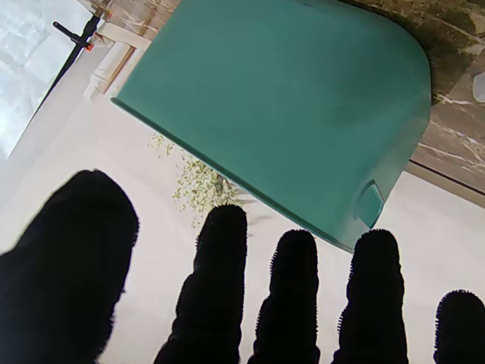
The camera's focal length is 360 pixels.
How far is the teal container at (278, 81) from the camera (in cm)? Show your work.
True span ≈ 14.1 cm
Edges: (231, 180), (346, 4)
Span in the image = √((346 − 231)² + (180 − 4)²) = 210 px
Distance = focal length × true span / span in the image = 360 × 14.1 / 210 = 24.2 cm
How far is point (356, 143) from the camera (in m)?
0.24
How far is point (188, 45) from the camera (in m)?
0.29
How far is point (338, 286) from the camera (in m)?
0.58
